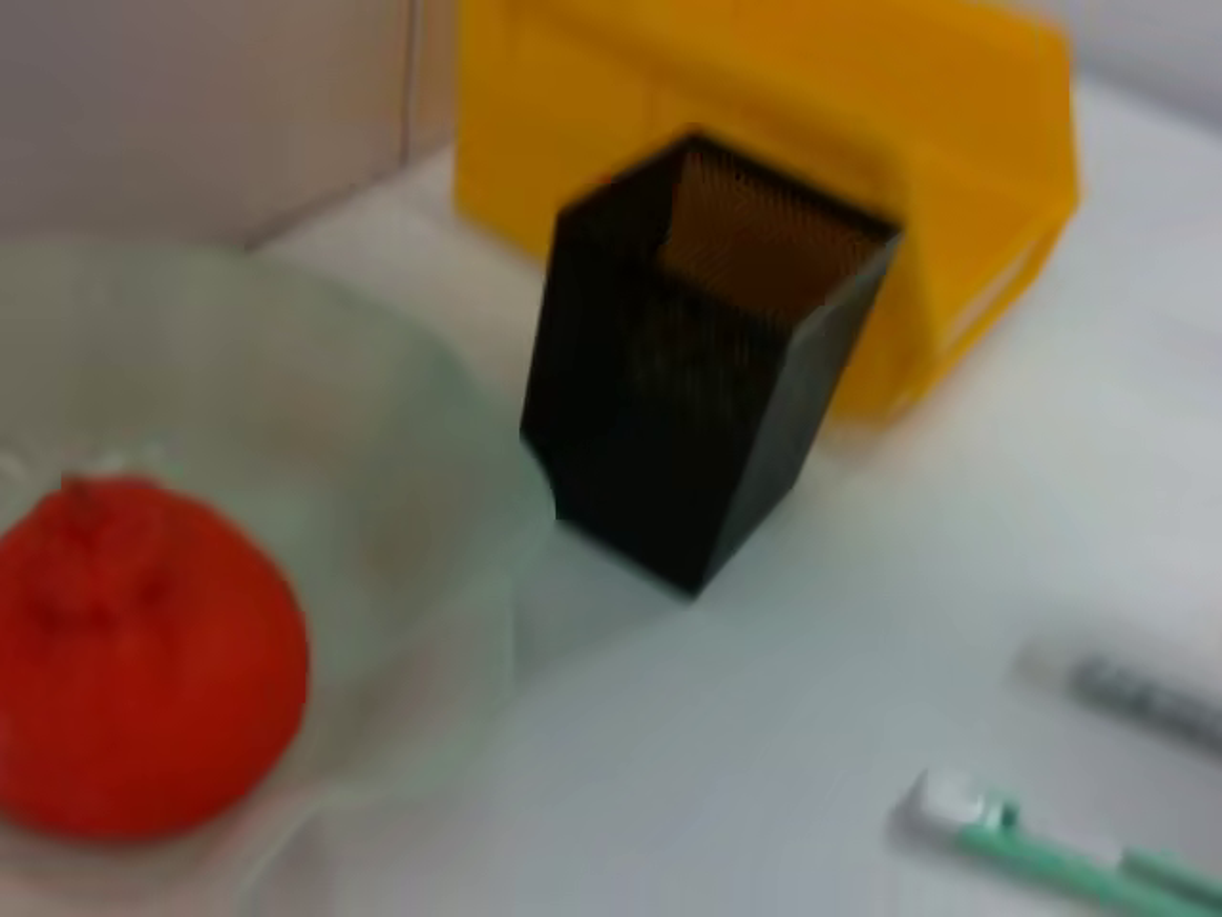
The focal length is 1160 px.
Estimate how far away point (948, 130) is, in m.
0.46
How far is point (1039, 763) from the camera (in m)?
0.33
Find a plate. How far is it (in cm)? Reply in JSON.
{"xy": [382, 459], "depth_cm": 33.9}
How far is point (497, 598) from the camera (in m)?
0.28
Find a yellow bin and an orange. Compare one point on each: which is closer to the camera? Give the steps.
Yellow bin: pixel (839, 153), depth ≈ 34.8 cm
Orange: pixel (130, 658), depth ≈ 24.7 cm
Depths: 24.7 < 34.8
Closer: orange
